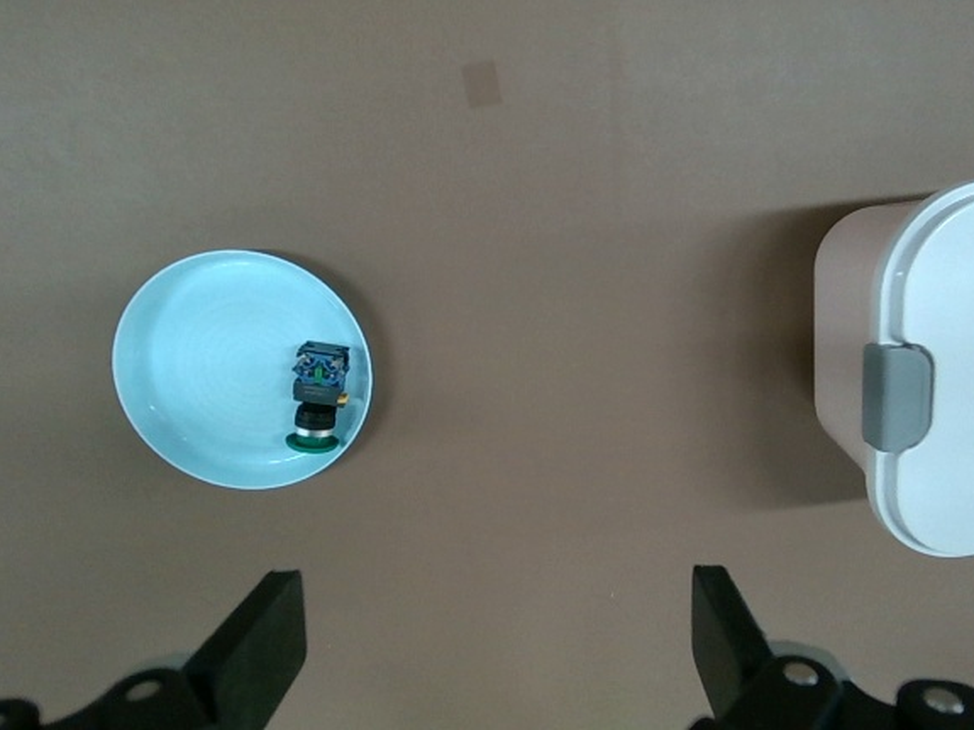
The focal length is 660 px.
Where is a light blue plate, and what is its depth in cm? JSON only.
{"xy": [212, 331], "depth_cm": 48.9}
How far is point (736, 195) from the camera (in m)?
0.497
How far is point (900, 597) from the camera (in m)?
0.597
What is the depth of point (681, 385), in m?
0.530
